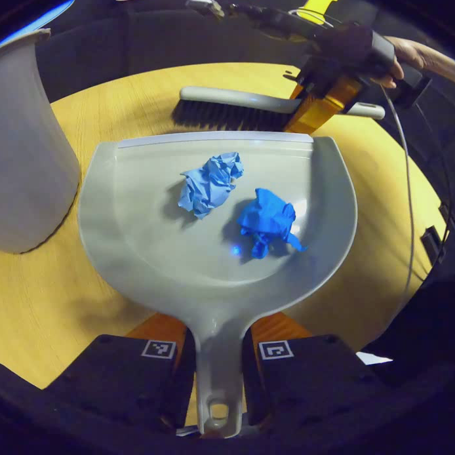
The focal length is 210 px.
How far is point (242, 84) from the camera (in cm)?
31.8
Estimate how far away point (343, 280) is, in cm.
18.1
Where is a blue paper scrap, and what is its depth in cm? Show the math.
Position in the image: (207, 187)
Opposite edges: (177, 203), (243, 168)
Span in pixels = sqrt((243 - 177)^2 + (203 - 168)^2) = 75 px
True span ≈ 6.0 cm
Depth = focal length * true span / span in pixels = 210 * 6.0 / 75 = 16.8 cm
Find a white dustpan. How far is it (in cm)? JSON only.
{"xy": [175, 260], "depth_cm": 15.4}
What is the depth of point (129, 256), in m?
0.145
